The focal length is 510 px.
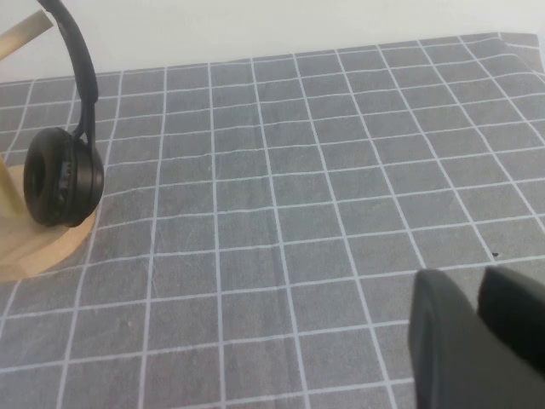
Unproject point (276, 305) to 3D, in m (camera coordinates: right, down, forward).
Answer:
(0.007, 0.065, 0.352)

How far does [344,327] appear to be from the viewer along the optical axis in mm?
336

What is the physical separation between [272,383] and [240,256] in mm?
103

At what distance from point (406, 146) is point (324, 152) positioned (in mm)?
75

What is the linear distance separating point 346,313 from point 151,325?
130 millimetres

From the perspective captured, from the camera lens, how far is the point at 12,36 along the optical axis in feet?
1.118

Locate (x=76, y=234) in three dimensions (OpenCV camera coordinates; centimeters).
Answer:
(-14.6, 1.9, 39.8)

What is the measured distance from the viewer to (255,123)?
1.665ft

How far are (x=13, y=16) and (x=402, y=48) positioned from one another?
0.432 metres

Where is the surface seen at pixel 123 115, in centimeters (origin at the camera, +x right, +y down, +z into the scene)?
(-14.6, -9.7, 53.0)

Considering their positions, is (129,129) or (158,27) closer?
(129,129)

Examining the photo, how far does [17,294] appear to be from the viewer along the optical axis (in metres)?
0.368

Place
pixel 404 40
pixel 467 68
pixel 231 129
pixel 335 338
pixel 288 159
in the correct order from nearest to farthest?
pixel 335 338 → pixel 288 159 → pixel 231 129 → pixel 467 68 → pixel 404 40

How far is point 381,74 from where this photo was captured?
0.562 meters

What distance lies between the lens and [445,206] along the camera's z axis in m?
0.411

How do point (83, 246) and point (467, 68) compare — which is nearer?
point (83, 246)

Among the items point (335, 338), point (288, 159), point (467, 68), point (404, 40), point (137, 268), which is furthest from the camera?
point (404, 40)

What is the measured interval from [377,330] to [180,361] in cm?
12.7

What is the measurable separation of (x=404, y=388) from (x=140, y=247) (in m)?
0.213

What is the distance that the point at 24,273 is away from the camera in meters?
0.378

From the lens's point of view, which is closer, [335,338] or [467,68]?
[335,338]

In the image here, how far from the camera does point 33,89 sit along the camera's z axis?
1.897 feet

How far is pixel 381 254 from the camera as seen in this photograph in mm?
380
